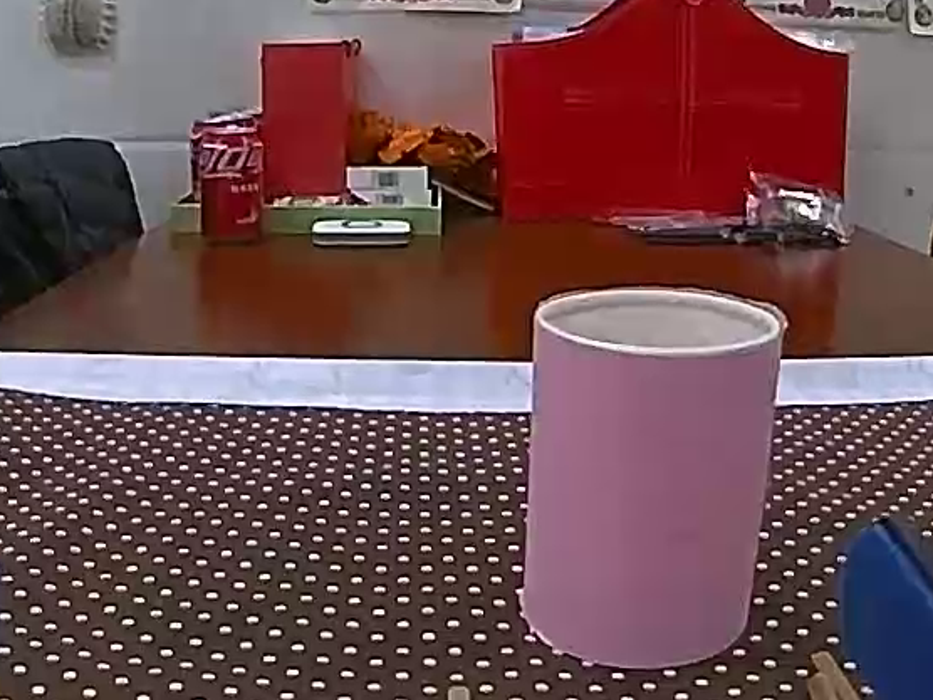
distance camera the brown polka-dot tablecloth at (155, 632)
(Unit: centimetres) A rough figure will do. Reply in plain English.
From the lens, the brown polka-dot tablecloth at (155, 632) is about 32 centimetres away.
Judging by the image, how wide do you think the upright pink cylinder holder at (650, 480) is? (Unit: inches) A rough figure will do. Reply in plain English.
In reality, the upright pink cylinder holder at (650, 480) is 3 inches wide.
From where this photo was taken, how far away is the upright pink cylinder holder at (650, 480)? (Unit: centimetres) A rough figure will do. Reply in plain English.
The range from the camera to the upright pink cylinder holder at (650, 480) is 29 centimetres.
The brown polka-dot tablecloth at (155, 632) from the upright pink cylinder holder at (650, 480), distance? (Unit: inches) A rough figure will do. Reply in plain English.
The straight-line distance between the brown polka-dot tablecloth at (155, 632) and the upright pink cylinder holder at (650, 480) is 7 inches.
